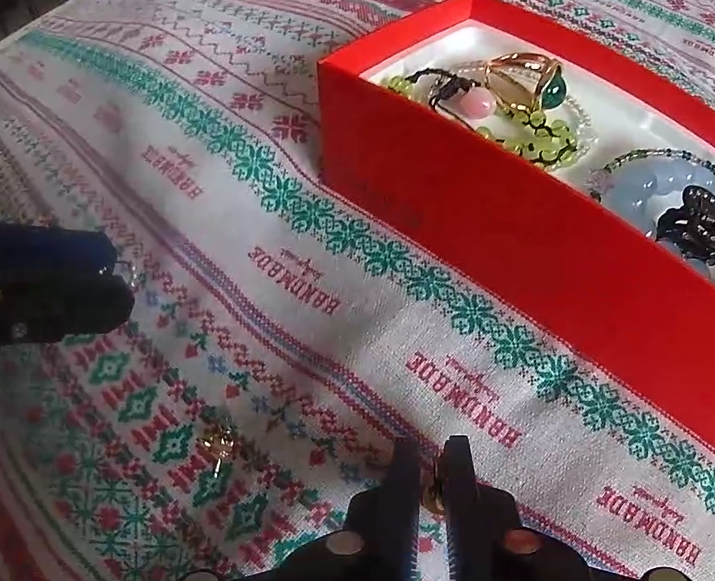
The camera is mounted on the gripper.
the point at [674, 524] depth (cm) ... 10.3
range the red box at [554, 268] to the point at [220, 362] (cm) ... 10.3
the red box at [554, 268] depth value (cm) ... 12.1
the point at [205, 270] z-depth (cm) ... 15.6
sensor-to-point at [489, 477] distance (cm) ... 12.2
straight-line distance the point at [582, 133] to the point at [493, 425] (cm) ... 10.3
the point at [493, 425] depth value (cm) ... 12.8
